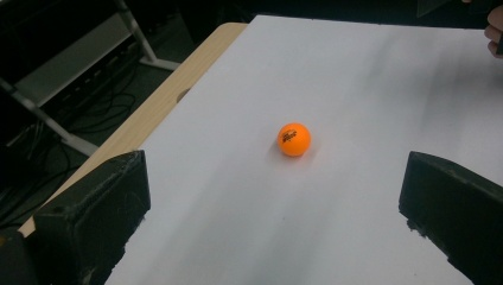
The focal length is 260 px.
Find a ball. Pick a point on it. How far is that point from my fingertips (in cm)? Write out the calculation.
Where the fingertips would meet: pixel (273, 159), depth ≈ 11.4 cm
Ball: pixel (293, 139), depth ≈ 29.9 cm
Forward = object depth - fingertip depth = 29.9 - 11.4 = 18.5 cm
Right of the fingertips ≈ 3.9 cm
Down from the fingertips ≈ -1.1 cm
Straight-line distance = √(forward² + right² + down²) = √(18.5² + 3.9² + (-1.1)²) = 18.9 cm
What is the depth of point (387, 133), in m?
0.32
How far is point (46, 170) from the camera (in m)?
1.40
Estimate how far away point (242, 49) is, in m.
0.50
